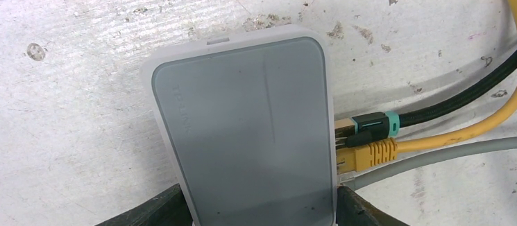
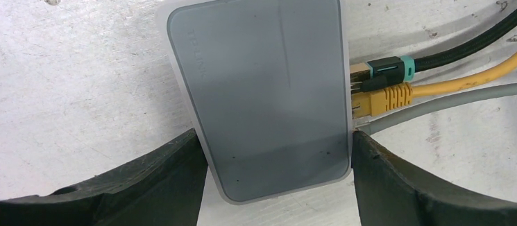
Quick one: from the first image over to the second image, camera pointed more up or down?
Down.

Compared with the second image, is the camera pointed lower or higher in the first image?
Higher.

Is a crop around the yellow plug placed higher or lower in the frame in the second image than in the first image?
Higher.

